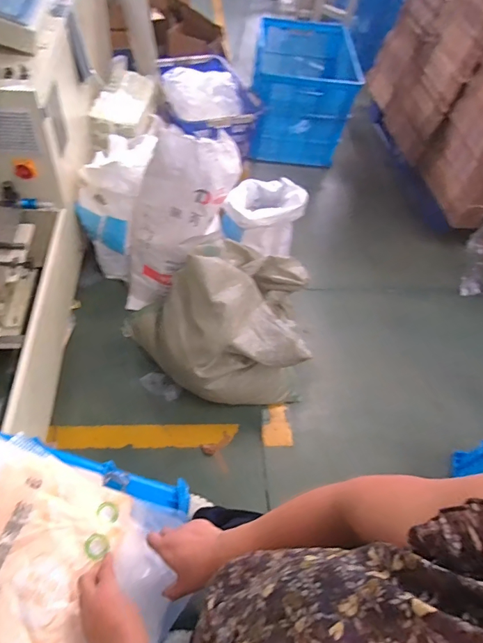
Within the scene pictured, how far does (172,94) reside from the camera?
2193 millimetres

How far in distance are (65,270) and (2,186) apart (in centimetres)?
36.3

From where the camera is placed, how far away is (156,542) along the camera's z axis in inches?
22.21

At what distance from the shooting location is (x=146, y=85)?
6.728ft

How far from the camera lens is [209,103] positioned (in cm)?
224.9

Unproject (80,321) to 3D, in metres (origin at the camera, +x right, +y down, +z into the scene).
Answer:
(-0.706, 0.003, 1.701)

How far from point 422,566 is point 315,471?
4.383 ft

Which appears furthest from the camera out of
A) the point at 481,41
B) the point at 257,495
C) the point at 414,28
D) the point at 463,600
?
the point at 414,28

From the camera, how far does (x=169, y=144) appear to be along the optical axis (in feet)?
4.509

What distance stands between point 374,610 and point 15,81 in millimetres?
1563

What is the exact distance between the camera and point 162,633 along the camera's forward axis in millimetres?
545

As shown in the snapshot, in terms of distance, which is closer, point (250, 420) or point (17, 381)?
point (17, 381)

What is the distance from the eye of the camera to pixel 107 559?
0.548 meters

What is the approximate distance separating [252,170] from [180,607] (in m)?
2.376

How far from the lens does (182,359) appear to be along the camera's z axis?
1445 mm

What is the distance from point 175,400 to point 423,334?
1.217m

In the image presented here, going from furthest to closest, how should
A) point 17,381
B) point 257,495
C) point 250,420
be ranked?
point 250,420, point 257,495, point 17,381

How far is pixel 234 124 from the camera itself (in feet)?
7.197

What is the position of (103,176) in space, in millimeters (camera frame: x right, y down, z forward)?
(-539, -552, 1551)

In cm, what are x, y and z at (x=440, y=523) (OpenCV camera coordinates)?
(11.5, 12.0, 24.6)

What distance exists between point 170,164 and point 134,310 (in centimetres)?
63.4

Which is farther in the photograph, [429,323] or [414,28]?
[414,28]

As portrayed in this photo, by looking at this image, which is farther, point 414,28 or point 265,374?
point 414,28
